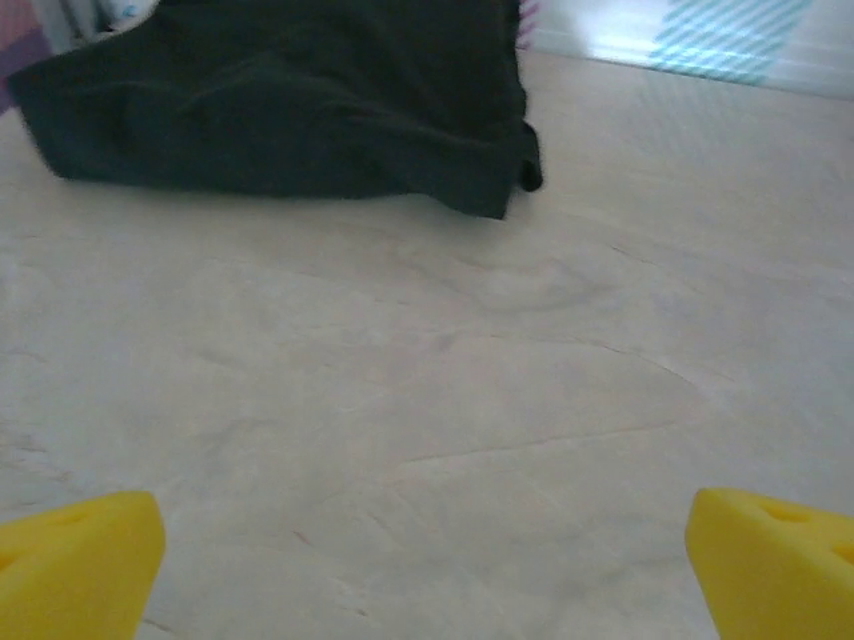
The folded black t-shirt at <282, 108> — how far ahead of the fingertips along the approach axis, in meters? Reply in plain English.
The remaining forward travel before the fingers are even with the folded black t-shirt at <282, 108> is 0.175 meters.

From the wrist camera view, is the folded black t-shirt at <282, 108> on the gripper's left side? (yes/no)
Yes

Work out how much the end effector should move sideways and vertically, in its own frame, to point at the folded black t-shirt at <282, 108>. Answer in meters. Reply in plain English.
The in-plane displacement from the gripper axis to the folded black t-shirt at <282, 108> amounts to 0.060 meters to the left and 0.056 meters up.

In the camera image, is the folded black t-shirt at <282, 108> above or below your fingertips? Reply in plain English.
In the camera image, the folded black t-shirt at <282, 108> is above the fingertips.

